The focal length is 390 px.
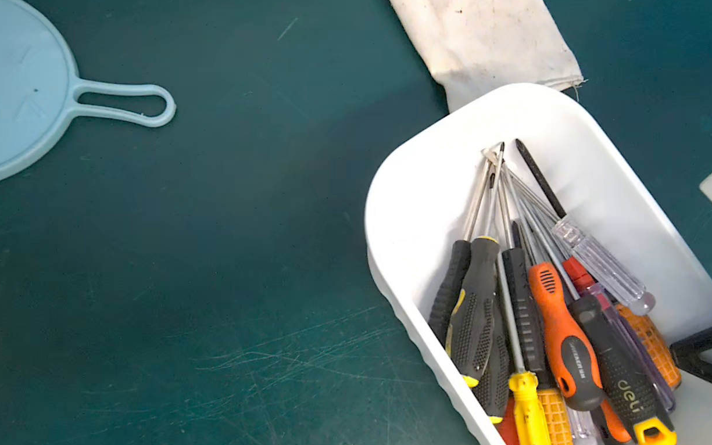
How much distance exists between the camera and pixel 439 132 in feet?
0.722

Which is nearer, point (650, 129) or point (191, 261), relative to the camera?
point (191, 261)

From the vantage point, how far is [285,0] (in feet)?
0.931

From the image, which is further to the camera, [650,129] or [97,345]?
[650,129]

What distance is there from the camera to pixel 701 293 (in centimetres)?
20.9

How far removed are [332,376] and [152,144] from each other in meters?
0.167

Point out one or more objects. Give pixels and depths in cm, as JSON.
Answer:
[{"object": "screwdrivers", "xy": [562, 346], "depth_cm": 21.9}]

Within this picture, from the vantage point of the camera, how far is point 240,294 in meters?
0.235

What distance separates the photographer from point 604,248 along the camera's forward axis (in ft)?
0.793

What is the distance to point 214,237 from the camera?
0.789 feet

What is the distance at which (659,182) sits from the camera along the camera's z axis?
0.292 m

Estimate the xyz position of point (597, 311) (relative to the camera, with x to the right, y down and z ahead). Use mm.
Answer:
(148, 51, 223)

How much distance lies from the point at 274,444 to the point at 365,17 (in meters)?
0.270

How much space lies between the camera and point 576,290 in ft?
0.785

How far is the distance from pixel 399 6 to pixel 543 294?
214mm

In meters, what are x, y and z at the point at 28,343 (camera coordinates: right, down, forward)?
(-0.165, 0.057, 0.217)

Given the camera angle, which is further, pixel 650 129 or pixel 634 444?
pixel 650 129
